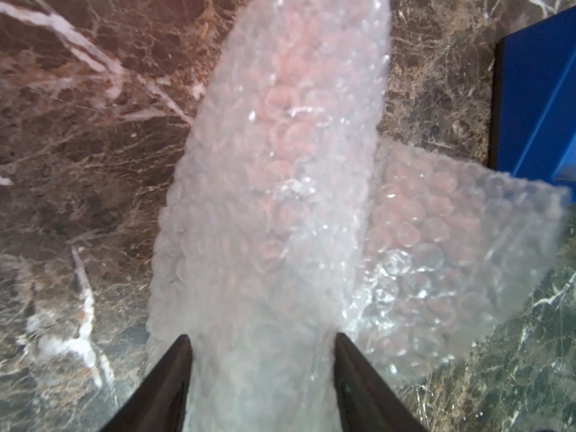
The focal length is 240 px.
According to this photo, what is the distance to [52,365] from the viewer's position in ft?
0.347

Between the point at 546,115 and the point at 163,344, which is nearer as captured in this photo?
the point at 163,344

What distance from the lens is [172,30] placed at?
0.392 ft

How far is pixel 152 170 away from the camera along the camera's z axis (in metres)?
0.120

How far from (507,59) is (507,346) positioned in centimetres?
28.0

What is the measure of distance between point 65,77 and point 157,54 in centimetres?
4.3

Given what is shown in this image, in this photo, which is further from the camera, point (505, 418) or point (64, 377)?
point (505, 418)

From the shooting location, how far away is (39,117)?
9.6 cm

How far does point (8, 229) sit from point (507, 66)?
38.2 cm

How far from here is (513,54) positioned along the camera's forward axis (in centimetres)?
23.9

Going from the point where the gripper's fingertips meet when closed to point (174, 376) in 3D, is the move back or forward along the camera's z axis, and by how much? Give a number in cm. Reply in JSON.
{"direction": "back", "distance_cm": 2.2}

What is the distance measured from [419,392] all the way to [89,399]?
0.257 meters

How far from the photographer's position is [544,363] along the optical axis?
1.136ft

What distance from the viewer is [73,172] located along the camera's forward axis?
10.4cm

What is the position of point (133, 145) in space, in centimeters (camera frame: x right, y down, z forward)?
(-8.0, -3.4, 11.5)

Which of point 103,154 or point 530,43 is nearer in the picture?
point 103,154

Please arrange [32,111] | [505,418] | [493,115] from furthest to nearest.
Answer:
[505,418]
[493,115]
[32,111]

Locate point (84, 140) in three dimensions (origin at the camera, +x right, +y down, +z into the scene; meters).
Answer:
(-0.098, -0.034, 0.105)

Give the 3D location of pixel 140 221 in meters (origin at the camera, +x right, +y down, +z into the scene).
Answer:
(-0.078, 0.003, 0.119)

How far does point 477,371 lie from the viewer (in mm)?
277

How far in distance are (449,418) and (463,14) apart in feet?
1.155

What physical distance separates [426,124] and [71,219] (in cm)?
25.5

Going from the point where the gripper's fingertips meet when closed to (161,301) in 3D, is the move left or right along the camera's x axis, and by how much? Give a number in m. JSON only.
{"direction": "left", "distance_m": 0.059}

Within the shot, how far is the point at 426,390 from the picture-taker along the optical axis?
0.240 meters

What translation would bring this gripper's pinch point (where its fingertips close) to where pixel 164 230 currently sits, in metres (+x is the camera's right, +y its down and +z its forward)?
(-0.057, -0.041, 0.030)

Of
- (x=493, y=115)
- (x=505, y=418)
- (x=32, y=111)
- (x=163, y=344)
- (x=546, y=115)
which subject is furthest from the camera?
(x=505, y=418)

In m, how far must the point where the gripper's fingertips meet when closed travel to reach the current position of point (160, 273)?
0.069
